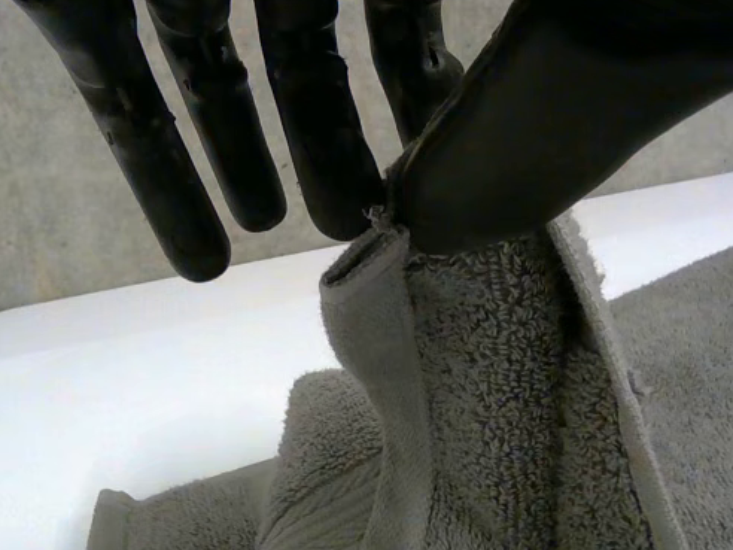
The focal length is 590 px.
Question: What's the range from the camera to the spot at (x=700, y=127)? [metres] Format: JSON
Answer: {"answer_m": 0.779}

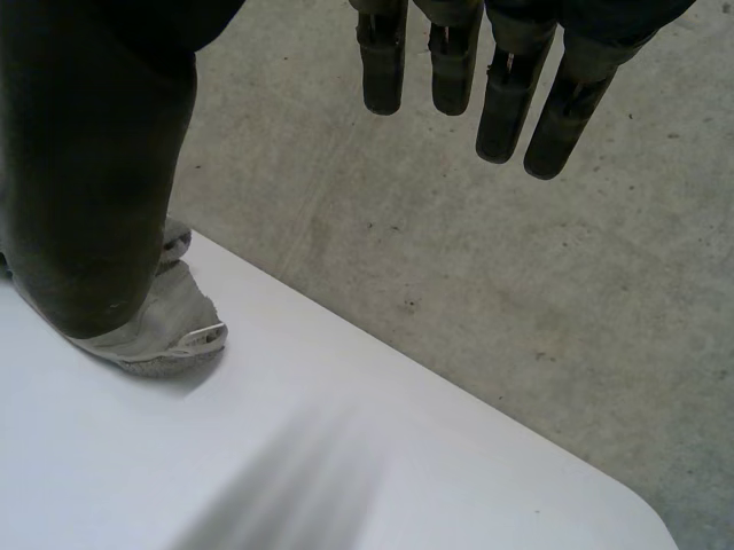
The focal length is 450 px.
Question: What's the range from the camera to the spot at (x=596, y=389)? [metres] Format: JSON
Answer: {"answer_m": 0.646}

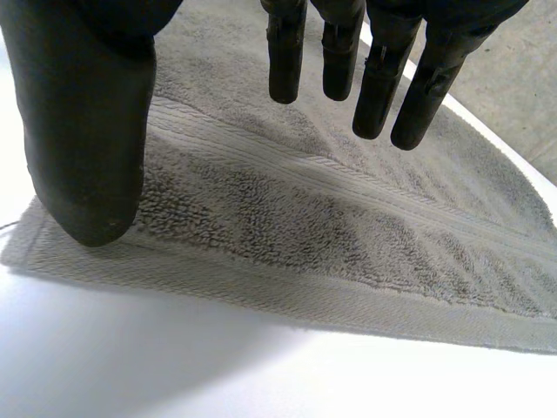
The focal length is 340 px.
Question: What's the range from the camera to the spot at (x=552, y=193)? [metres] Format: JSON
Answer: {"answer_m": 0.538}

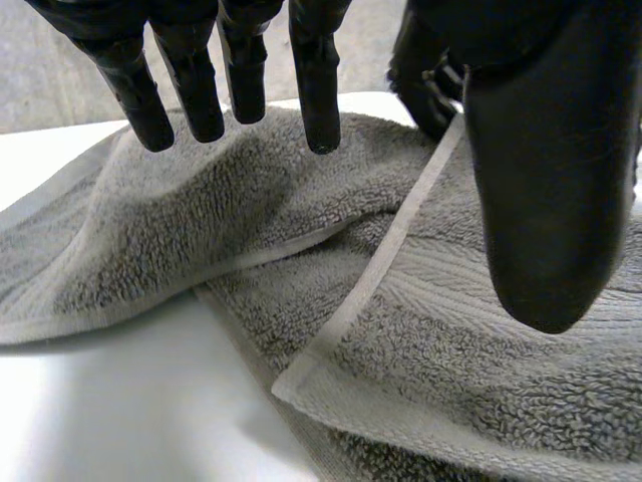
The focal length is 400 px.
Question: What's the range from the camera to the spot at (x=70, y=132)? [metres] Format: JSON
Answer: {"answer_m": 0.570}

